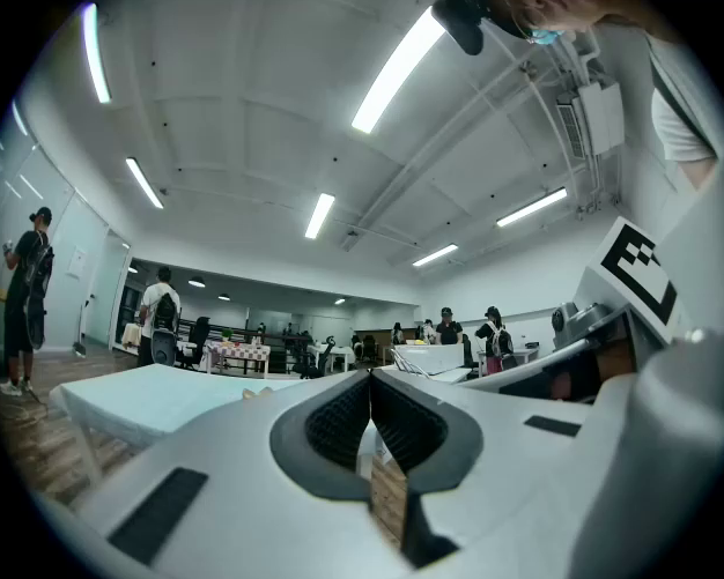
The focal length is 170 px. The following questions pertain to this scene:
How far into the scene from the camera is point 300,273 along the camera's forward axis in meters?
3.929

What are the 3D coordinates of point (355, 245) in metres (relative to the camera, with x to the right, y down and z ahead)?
(-0.170, -1.167, 4.521)

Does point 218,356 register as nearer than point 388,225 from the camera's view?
Yes

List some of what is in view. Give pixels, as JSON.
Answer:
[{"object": "table", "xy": [132, 406]}, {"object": "glasses case", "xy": [258, 393]}]

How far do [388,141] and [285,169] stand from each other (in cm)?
173.3

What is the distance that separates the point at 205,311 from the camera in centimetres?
464.4

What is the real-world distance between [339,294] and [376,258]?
5.202ft

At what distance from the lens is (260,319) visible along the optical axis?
5121 millimetres

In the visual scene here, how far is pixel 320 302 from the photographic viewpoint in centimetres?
550.4

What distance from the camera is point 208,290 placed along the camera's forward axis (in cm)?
477.7

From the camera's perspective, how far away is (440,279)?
4917 mm

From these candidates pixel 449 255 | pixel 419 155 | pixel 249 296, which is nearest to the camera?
pixel 419 155

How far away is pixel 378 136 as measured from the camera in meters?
1.857

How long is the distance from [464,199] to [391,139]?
165.8 cm

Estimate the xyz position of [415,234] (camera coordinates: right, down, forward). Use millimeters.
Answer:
(1238, -1283, 3806)

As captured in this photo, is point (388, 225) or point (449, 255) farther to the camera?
point (449, 255)

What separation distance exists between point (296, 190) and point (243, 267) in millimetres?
1993

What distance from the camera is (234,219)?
10.997 feet
